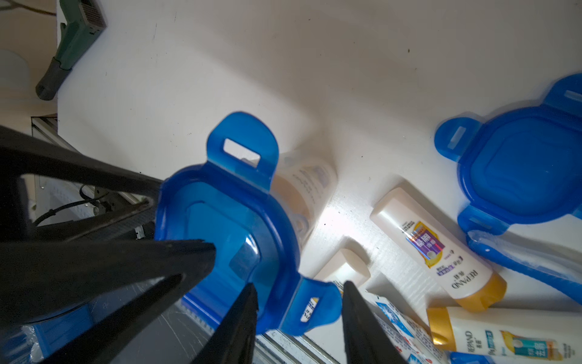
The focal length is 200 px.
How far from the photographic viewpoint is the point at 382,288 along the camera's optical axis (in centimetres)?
22.7

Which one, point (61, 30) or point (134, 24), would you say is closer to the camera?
point (134, 24)

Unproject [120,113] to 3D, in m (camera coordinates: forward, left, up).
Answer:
(0.306, 0.264, 0.090)

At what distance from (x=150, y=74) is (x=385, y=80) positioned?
294mm

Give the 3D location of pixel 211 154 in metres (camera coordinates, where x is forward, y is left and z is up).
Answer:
(0.093, 0.038, 0.010)

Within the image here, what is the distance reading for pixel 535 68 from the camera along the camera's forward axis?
15.3 cm

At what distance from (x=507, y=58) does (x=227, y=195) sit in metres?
0.226

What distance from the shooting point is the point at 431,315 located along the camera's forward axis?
0.653ft

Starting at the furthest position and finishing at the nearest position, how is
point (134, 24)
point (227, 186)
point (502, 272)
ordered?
point (134, 24) > point (502, 272) > point (227, 186)

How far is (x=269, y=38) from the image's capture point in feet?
0.699

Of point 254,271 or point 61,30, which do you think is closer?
point 254,271

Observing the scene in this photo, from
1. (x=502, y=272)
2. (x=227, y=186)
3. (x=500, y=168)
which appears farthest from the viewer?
(x=502, y=272)

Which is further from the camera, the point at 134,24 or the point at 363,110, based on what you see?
the point at 134,24

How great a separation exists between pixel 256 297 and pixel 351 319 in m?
0.043

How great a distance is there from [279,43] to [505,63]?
7.63 inches

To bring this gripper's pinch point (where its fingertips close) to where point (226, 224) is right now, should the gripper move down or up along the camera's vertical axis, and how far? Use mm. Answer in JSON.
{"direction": "up", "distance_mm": 31}

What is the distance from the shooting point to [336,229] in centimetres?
23.1

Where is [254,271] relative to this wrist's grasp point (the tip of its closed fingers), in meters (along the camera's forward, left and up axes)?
(0.001, 0.020, 0.010)

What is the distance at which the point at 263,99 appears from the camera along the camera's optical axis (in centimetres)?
22.8

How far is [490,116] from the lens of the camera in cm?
16.7

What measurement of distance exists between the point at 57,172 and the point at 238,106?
0.170 metres

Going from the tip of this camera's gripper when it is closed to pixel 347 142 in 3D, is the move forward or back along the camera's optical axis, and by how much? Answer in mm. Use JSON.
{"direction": "forward", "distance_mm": 113}

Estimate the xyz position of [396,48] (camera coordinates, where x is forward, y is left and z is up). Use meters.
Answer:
(0.179, -0.088, 0.106)

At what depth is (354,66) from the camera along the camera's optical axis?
0.193 metres

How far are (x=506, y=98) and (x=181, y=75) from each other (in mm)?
333

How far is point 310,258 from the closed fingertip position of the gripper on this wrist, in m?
0.161

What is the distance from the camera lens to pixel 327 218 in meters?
0.232
